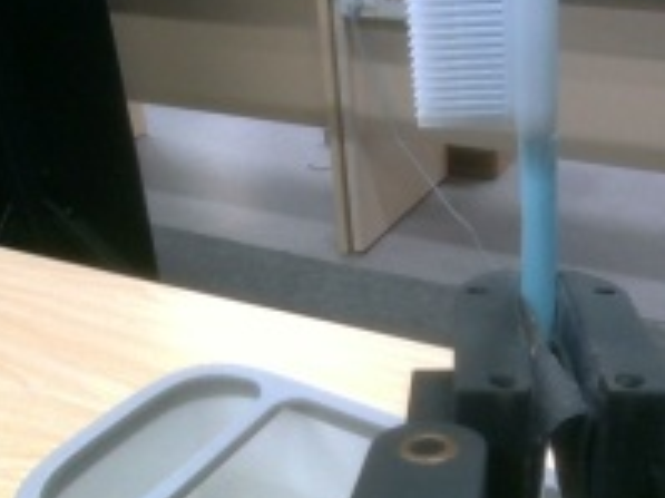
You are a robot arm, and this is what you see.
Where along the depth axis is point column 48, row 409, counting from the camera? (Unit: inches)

Roughly 16.1in from the viewpoint.

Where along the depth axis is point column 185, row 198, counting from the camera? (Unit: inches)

Roughly 90.8in from the viewpoint.

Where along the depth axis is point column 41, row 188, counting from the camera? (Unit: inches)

Roughly 57.9in from the viewpoint.

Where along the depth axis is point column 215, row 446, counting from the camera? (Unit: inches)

Roughly 8.0in from the viewpoint.

